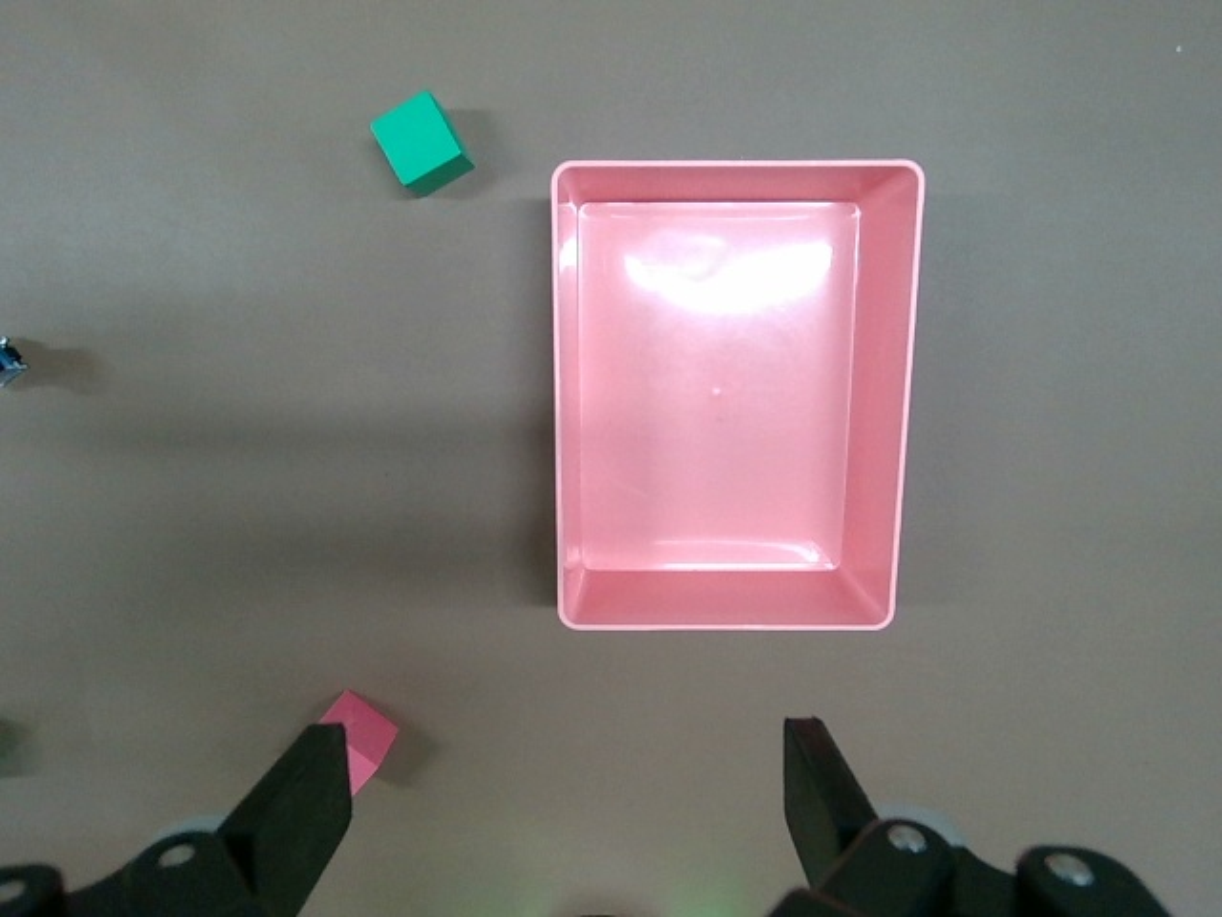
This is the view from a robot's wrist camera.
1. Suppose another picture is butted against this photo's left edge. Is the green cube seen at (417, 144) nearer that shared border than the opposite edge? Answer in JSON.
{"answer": "yes"}
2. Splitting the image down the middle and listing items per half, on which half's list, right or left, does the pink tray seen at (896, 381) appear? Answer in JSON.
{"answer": "right"}
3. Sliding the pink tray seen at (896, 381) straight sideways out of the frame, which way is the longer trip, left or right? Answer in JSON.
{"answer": "left"}
